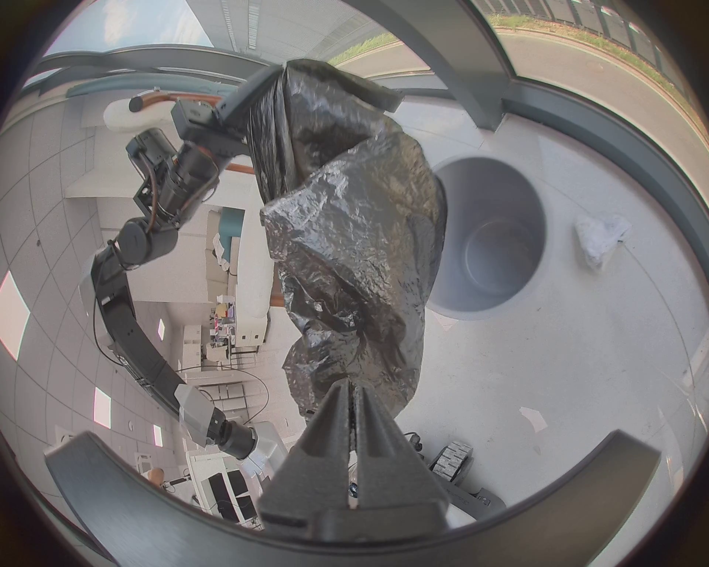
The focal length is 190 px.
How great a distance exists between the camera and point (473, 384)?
389 millimetres

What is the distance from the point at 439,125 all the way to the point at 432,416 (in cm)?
88.1

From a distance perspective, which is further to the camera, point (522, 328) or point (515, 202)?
point (522, 328)

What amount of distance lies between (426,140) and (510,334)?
600mm

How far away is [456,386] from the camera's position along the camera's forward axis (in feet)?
1.389

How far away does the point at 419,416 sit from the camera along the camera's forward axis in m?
0.501

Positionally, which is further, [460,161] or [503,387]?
[503,387]

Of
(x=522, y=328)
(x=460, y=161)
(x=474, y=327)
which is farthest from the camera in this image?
(x=474, y=327)

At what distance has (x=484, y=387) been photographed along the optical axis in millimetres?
365

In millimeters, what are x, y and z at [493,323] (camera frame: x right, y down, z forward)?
(317, 91, 369)

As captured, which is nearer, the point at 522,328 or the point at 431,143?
the point at 522,328

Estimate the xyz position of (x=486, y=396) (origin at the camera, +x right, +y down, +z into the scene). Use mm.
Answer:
(319, 271, 356)

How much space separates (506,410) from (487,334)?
18.9 centimetres

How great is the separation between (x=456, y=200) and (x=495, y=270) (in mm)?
181

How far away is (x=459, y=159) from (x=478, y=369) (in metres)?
0.442

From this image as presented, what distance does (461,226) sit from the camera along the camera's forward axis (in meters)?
0.374

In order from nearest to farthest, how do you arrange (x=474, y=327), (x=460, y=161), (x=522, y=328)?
1. (x=460, y=161)
2. (x=522, y=328)
3. (x=474, y=327)

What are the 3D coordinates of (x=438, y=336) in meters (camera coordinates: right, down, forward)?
(0.232, 0.146, 0.483)

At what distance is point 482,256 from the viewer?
381 mm

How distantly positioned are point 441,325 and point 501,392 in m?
0.227

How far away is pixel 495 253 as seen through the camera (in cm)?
35.7

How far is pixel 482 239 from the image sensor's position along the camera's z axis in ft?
1.249

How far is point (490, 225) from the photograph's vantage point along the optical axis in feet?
1.172
